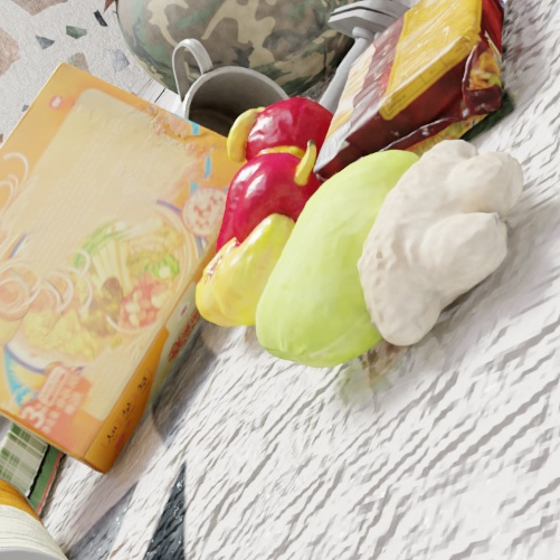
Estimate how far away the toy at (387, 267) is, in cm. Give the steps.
Endpoints: (276, 357), (499, 151)
Real size ≈ 10.5 cm
Size in pixels = √((499 − 276)² + (357 − 151)²) = 304 px
Focal length ≈ 1030 px
Distance = focal length × real size / size in pixels = 1030 × 10.5 / 304 = 35.6 cm
